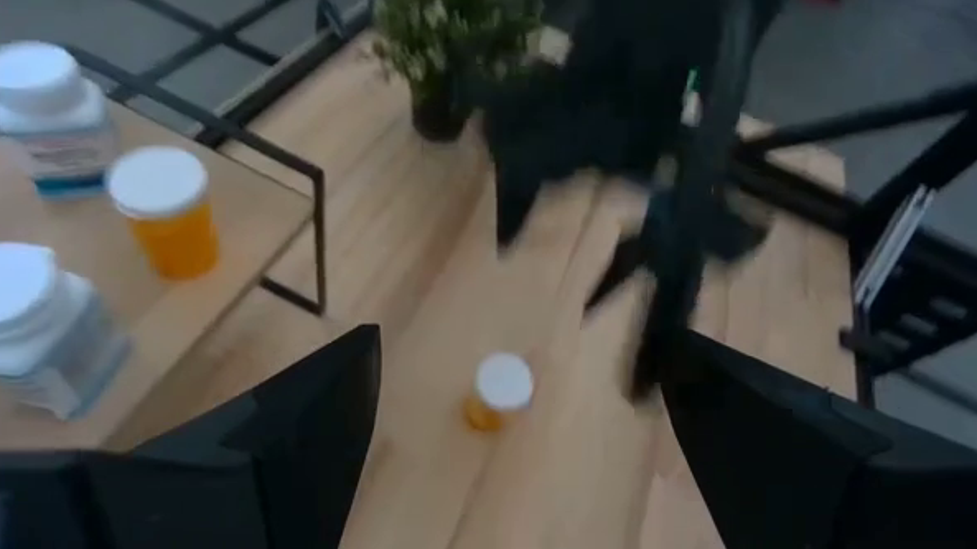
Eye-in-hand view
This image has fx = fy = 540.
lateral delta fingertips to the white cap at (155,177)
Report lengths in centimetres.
17 centimetres to the left or so.

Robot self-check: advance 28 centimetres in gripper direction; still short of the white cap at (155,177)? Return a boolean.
false

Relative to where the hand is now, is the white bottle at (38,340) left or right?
I'm going with left.

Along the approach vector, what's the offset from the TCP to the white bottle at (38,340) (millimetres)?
91 millimetres or so.

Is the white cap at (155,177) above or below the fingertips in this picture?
The white cap at (155,177) appears above the fingertips in the picture.

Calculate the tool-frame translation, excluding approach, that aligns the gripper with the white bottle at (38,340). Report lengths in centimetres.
You'd move 19 centimetres to the left and 5 centimetres down.

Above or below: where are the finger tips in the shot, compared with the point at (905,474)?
In the shot, the finger tips are above the point at (905,474).

